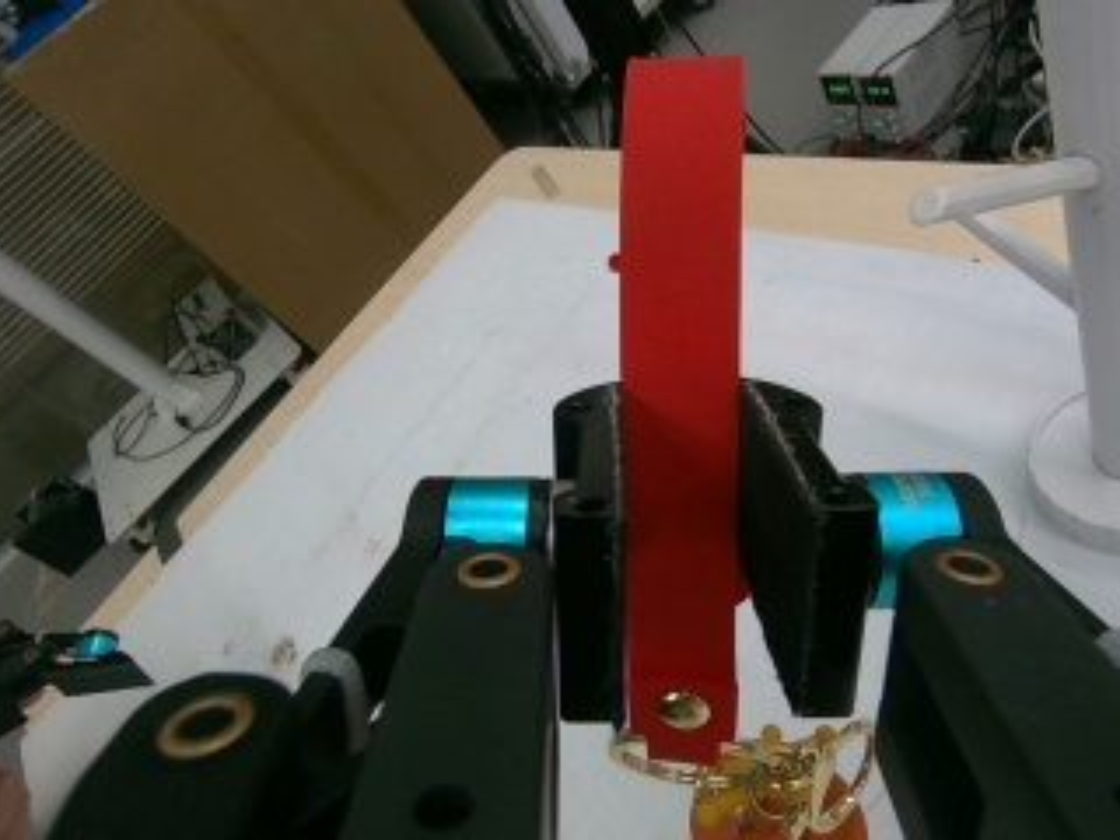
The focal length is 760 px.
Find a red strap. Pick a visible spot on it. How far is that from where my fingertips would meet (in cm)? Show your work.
Where the fingertips would meet: at (661, 463), depth ≈ 11.2 cm
Red strap: at (680, 110), depth ≈ 9.6 cm
Forward = object depth - fingertip depth = 9.6 - 11.2 = -1.6 cm
Right of the fingertips ≈ 0.1 cm
Down from the fingertips ≈ -4.5 cm
Distance = sqrt(forward^2 + right^2 + down^2) = sqrt((-1.6)^2 + 0.1^2 + (-4.5)^2) = 4.8 cm
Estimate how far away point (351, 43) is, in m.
1.622
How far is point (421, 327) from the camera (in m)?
0.549
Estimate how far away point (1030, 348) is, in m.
0.293
